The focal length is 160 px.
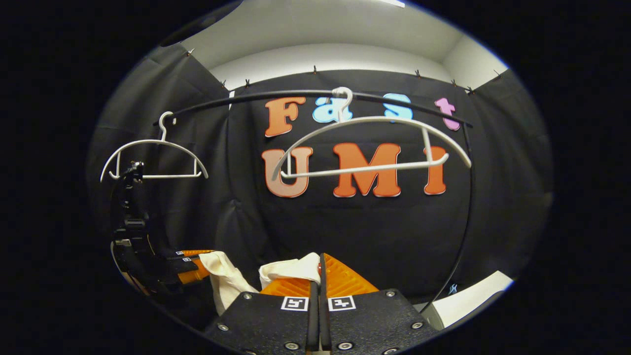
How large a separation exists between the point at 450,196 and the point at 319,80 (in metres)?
1.23

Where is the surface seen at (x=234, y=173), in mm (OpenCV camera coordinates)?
(-516, -57, 906)

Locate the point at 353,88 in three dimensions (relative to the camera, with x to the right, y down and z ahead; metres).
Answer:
(0.243, -0.690, 0.846)

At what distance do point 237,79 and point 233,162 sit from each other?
104.2 centimetres

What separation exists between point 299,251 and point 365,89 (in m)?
1.24

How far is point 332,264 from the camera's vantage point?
119 millimetres

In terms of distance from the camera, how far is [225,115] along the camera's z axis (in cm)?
89.4

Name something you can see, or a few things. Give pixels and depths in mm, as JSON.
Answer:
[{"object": "rail", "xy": [276, 95], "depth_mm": 285}]

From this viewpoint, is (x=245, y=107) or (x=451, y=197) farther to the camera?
(x=245, y=107)

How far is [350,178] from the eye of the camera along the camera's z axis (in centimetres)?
83.8

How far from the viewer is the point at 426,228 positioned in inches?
28.57

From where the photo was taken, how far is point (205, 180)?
83.1 cm

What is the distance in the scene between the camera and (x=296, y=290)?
8.1 centimetres

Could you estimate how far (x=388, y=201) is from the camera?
2.594ft

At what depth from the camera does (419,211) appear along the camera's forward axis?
0.75 m

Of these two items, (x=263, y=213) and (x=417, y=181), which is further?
(x=263, y=213)

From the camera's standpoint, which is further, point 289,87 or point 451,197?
point 289,87

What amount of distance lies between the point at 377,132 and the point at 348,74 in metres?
0.54
